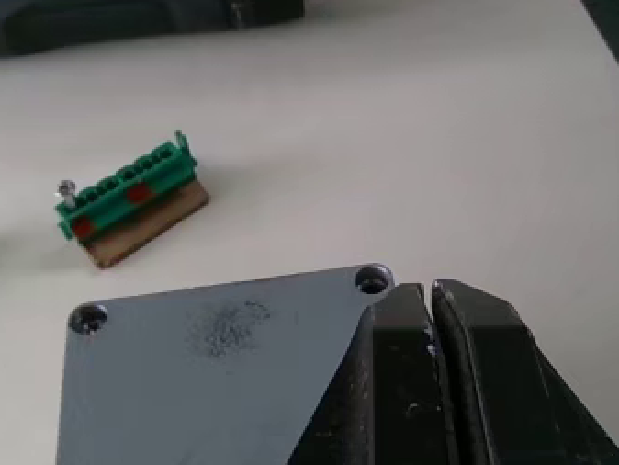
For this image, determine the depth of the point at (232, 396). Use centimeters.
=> 14.0
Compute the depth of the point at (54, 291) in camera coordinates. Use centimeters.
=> 23.3
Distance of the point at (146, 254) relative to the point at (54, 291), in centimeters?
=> 3.0
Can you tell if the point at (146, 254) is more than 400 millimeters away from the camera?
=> No
